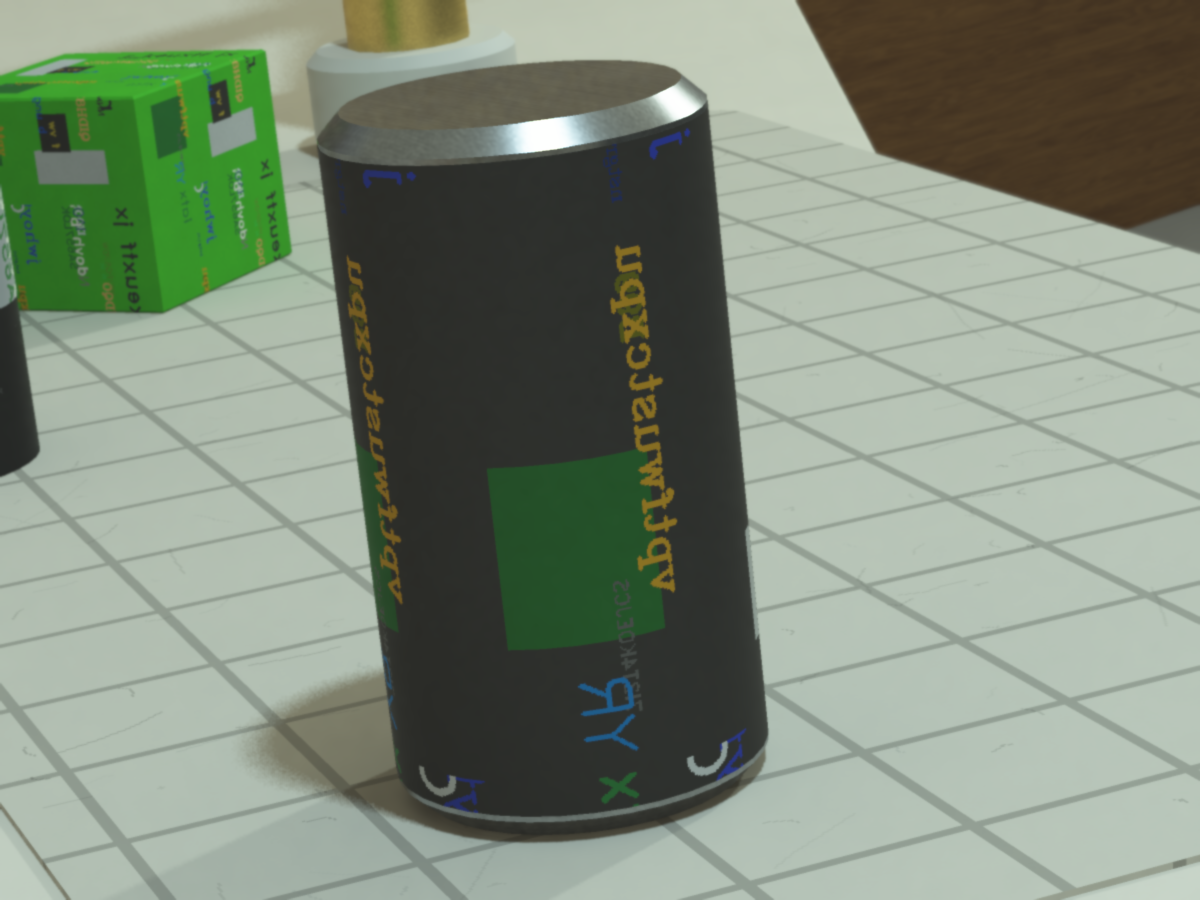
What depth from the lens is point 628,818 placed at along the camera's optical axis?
0.592 m

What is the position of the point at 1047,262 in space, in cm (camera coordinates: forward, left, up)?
(95.5, -12.2, 5.1)

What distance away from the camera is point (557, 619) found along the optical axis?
58.0 centimetres

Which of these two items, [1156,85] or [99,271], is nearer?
[99,271]

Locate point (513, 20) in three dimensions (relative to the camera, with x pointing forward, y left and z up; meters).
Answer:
(1.477, 0.036, 0.181)

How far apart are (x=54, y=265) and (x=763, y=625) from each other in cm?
39.1

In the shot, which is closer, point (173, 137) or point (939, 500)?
point (939, 500)

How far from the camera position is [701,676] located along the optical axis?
0.591 meters

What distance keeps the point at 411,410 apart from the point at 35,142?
459 millimetres

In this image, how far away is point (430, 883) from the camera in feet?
1.903

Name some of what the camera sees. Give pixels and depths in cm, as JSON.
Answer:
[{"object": "box", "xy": [139, 177], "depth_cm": 99.6}]

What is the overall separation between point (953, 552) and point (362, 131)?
7.82 inches

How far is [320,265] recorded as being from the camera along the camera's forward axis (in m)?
1.047

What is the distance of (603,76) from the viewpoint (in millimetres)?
595

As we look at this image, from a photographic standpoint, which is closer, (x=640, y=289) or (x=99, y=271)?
(x=640, y=289)

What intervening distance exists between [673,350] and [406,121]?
0.189 ft

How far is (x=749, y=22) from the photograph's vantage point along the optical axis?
1.407 meters

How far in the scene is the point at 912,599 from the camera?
0.694 m
